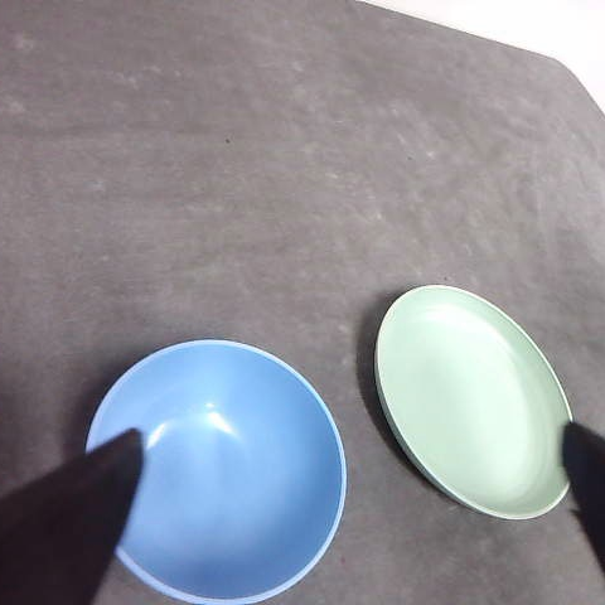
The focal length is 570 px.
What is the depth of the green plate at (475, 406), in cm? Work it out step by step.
Physical size ≈ 19.8 cm
Edge pixels: (402, 295), (546, 511)
Size in the image = √((546 − 402)² + (511 − 295)²) = 260 px
Depth = focal length × physical size / size in the image = 570 × 19.8 / 260 = 43.4 cm
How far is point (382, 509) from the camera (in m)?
0.384
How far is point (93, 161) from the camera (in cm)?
41.2
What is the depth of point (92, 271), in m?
0.367
